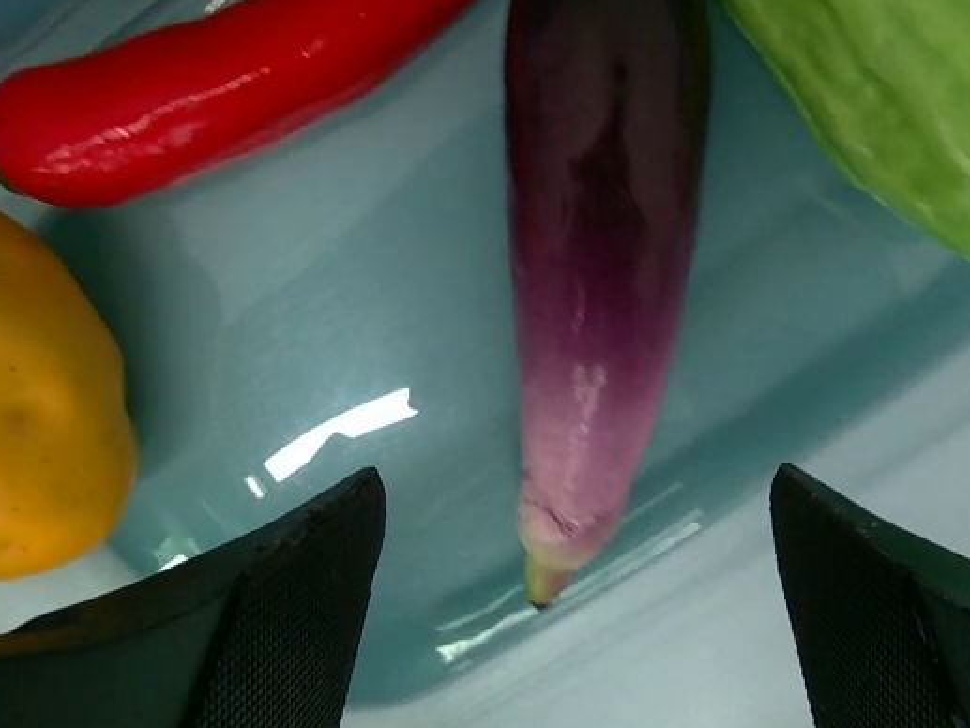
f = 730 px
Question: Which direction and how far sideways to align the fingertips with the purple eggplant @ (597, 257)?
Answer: right by 0.7 centimetres

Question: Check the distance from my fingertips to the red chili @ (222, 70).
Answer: ~11.1 centimetres

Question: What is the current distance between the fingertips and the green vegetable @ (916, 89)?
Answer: ~10.5 centimetres

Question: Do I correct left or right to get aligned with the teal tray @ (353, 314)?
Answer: left

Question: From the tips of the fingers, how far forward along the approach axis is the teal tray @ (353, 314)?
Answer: ~5.8 centimetres

